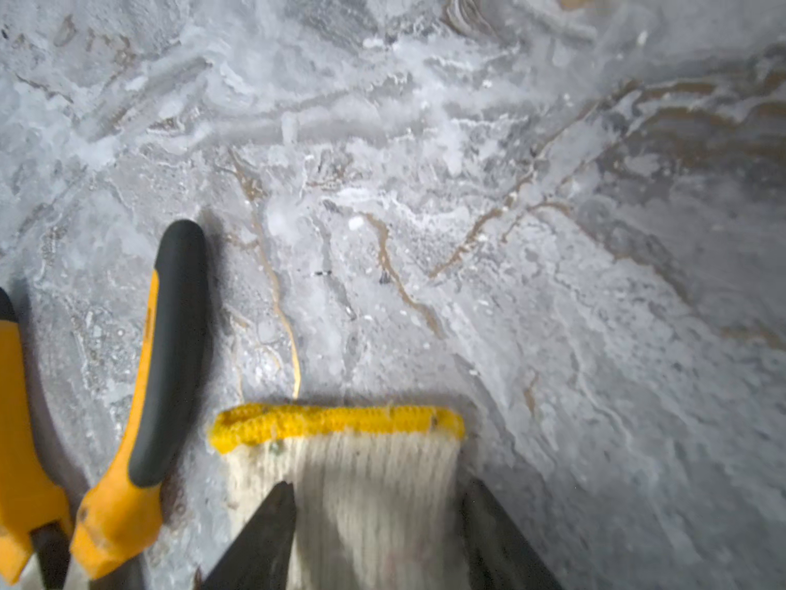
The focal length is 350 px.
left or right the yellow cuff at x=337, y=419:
Left
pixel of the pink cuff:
Pink cuff not visible
